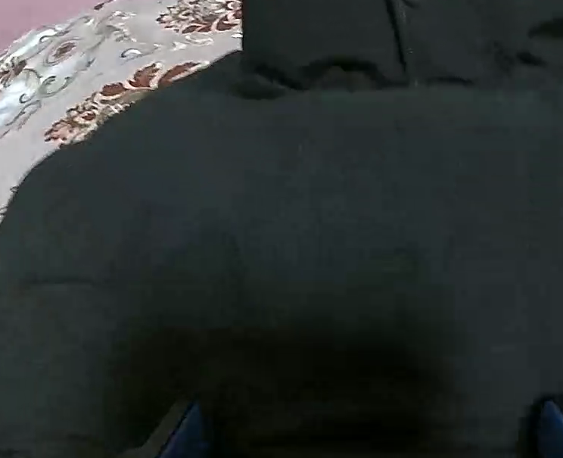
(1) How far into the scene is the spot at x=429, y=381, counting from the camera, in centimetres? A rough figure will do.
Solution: Approx. 11 centimetres.
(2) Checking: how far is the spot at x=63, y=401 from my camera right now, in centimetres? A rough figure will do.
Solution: Approx. 13 centimetres.
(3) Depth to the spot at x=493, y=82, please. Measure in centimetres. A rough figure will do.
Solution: Approx. 24 centimetres.
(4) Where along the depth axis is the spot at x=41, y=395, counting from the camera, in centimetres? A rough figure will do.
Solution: Approx. 13 centimetres.
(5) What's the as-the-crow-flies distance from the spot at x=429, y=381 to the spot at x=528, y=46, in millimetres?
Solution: Approx. 226 millimetres.
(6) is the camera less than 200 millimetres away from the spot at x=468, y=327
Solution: Yep.
